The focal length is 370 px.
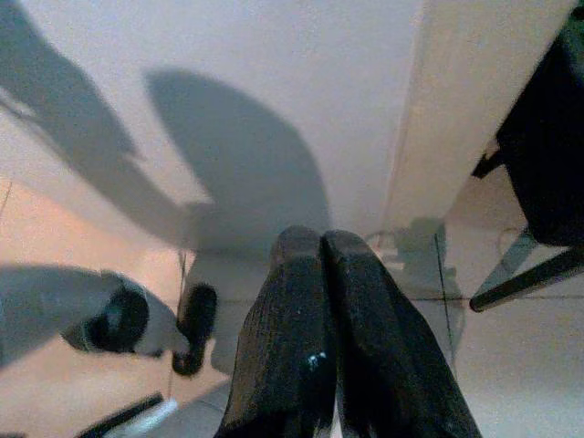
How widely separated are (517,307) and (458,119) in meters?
0.502

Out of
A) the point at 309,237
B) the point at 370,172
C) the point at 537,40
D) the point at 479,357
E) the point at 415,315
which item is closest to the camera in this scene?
the point at 415,315

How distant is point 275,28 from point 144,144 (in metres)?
0.221

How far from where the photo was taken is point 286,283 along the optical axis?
6.7 centimetres

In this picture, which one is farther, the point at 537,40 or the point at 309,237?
the point at 537,40

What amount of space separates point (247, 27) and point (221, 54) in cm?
3.5

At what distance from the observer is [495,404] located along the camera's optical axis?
63.1 centimetres

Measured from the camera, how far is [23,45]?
11.41 inches

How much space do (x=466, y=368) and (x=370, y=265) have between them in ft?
2.342

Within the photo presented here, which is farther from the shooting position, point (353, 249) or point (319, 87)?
point (319, 87)

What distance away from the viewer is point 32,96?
1.129 feet

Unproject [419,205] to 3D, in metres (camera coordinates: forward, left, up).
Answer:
(0.541, -0.194, 0.011)

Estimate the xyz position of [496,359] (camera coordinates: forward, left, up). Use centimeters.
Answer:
(65.6, -38.0, -26.8)

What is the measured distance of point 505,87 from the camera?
0.307 meters

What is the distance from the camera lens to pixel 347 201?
21.06 inches

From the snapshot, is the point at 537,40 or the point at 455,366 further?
the point at 455,366

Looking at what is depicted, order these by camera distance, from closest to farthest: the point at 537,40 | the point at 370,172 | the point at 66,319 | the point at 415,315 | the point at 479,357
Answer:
the point at 415,315 < the point at 537,40 < the point at 66,319 < the point at 370,172 < the point at 479,357

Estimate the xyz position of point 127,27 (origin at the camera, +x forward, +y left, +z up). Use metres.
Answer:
(0.269, 0.119, 0.137)

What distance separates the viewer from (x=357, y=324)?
62 millimetres

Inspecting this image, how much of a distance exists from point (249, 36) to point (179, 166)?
0.224 m

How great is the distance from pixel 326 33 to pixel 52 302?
1.146 feet

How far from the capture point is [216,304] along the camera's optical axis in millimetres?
771

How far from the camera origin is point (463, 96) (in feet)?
1.049
